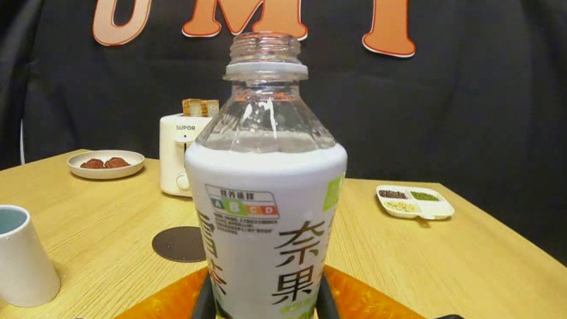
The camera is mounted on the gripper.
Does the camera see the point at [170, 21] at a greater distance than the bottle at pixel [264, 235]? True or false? True
